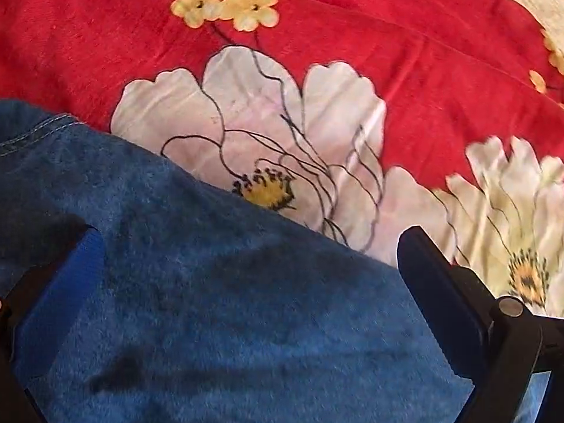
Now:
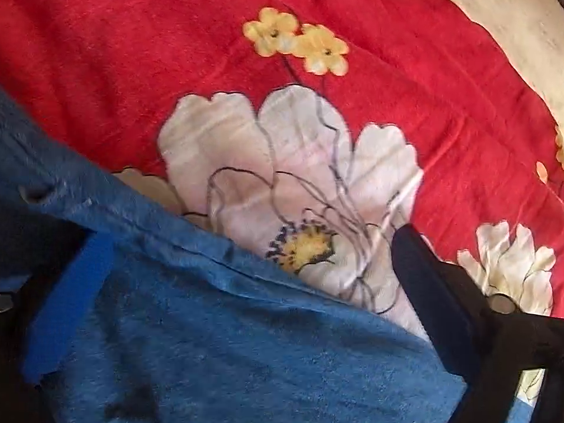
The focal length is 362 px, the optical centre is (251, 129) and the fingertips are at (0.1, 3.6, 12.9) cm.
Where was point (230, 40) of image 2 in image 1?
[162, 22]
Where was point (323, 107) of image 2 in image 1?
[260, 60]
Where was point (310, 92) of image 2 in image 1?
[244, 49]
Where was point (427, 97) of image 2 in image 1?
[375, 26]
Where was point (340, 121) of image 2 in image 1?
[281, 70]
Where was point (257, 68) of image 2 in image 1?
[191, 40]
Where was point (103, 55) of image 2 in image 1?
[54, 66]
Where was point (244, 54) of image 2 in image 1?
[178, 31]
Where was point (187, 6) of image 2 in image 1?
[120, 3]
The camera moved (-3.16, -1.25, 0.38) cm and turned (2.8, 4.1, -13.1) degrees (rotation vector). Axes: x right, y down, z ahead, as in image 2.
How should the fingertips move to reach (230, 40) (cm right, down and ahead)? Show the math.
Same point in image 1: (162, 22)
Lens distortion: small
Corrected for the turn = (162, 22) rotated by (-2.8, -4.1, 13.1) degrees = (161, 19)
Disparity in x = 161 − 230 = -69 px
Pixels from centre = 161 − 251 = -90 px
Depth = (focal length × move right − pixels from centre × move ahead) ÷ disparity = (362 × (-3.16) − (-90) × 0.38) ÷ (-69) = (-1143.92 − (-34.2)) ÷ (-69) = -1109.72 ÷ (-69) = 16.1 cm
Right of the camera = (x − centre x) × depth ÷ focal length = (230 − 251) × 16.1 ÷ 362 = -0.9 cm
Down from the camera = (y − centre y) × depth ÷ focal length = (40 − 129) × 16.1 ÷ 362 = -4.0 cm
Offset = (right, down, depth) − fingertips = (-0.9, -4.0, 16.1) − (0.1, 3.6, 12.9) = (-1.0, -7.6, 3.2) cm
Would the fingertips close on that exact spot? no
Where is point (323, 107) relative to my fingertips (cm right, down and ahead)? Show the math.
Same point in image 1: (260, 60)
Lens distortion: small
Corrected for the turn = (260, 60) rotated by (-2.8, -4.1, 13.1) degrees = (248, 79)
Disparity in x = 248 − 323 = -75 px
Pixels from centre = 248 − 251 = -3 px
Depth = (focal length × move right − pixels from centre × move ahead) ÷ disparity = (362 × (-3.16) − (-3) × 0.38) ÷ (-75) = (-1143.92 − (-1.14)) ÷ (-75) = -1142.78 ÷ (-75) = 15.2 cm
Right of the camera = (x − centre x) × depth ÷ focal length = (323 − 251) × 15.2 ÷ 362 = 3.0 cm
Down from the camera = (y − centre y) × depth ÷ focal length = (107 − 129) × 15.2 ÷ 362 = -0.9 cm
Offset = (right, down, depth) − fingertips = (3.0, -0.9, 15.2) − (0.1, 3.6, 12.9) = (2.9, -4.5, 2.3) cm
Would the fingertips close on that exact spot? no
